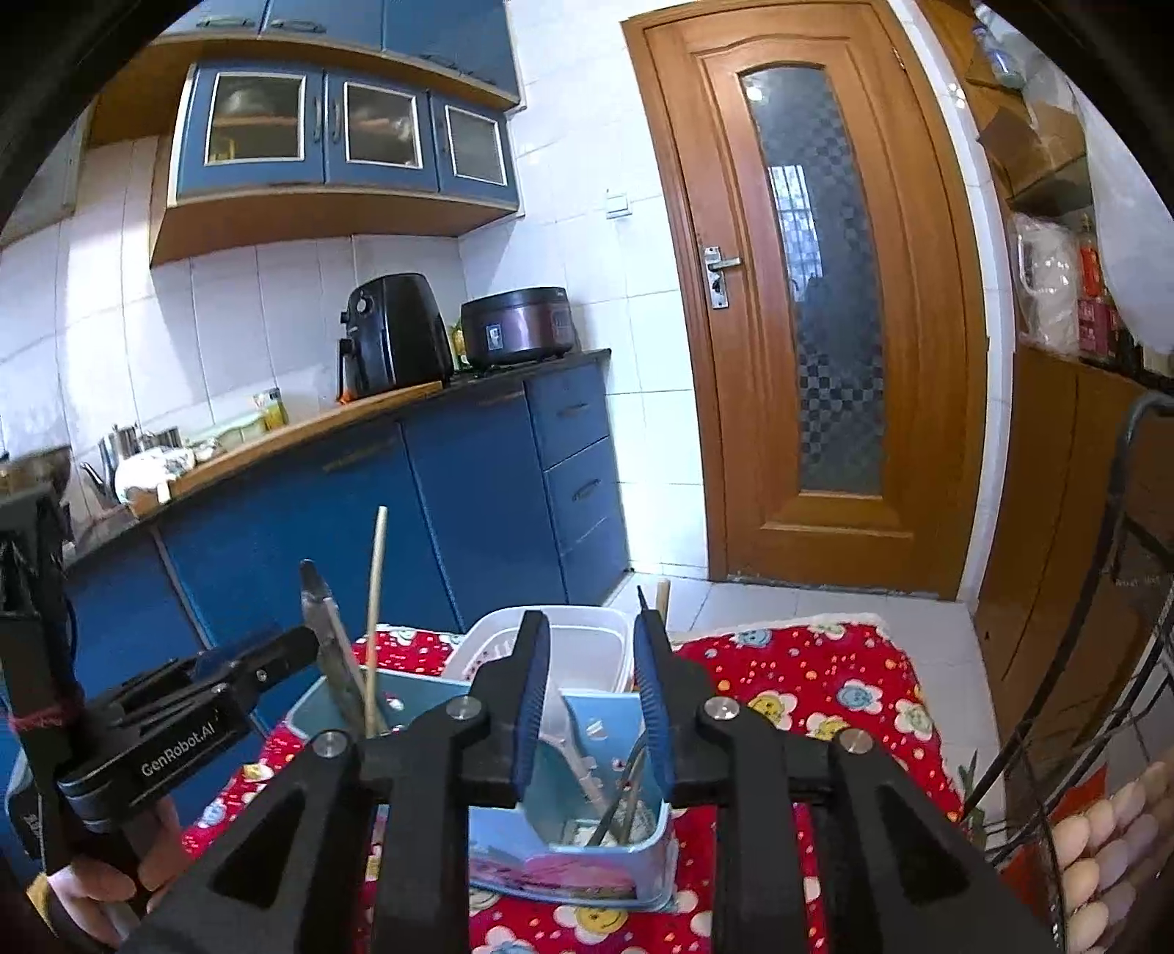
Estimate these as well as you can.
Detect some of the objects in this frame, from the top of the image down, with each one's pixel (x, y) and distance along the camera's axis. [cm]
1. rice cooker: [522, 325]; 111.1 cm
2. black air fryer: [396, 337]; 88.6 cm
3. wooden door: [836, 364]; 103.6 cm
4. white plastic basket: [591, 647]; 34.8 cm

